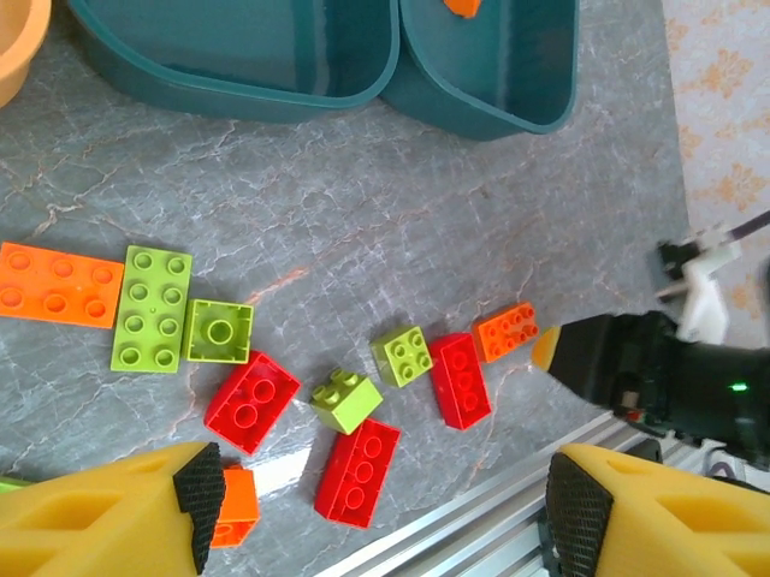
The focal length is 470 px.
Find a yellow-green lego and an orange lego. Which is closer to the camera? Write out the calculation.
Yellow-green lego: at (402, 355), depth: about 31.5 cm
Orange lego: at (46, 285), depth: about 21.0 cm
Depths: 21.0 < 31.5
Answer: orange lego
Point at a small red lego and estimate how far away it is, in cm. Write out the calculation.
Location: (258, 391)
Opposite edges: (224, 438), (276, 364)
Span in pixels = sqrt((276 - 224)^2 + (438 - 364)^2) = 90 px
Physical span: about 4.7 cm
Depth = focal length * physical span / span in pixels = 470 * 4.7 / 90 = 24.5 cm
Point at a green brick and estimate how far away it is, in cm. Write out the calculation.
Location: (157, 279)
Opposite edges: (143, 372), (160, 250)
Span in pixels = sqrt((160 - 143)^2 + (372 - 250)^2) = 123 px
Physical span: about 6.3 cm
Depth = focal length * physical span / span in pixels = 470 * 6.3 / 123 = 24.1 cm
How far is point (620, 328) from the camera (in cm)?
30.7
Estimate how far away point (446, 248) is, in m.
0.37
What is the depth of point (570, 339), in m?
0.33
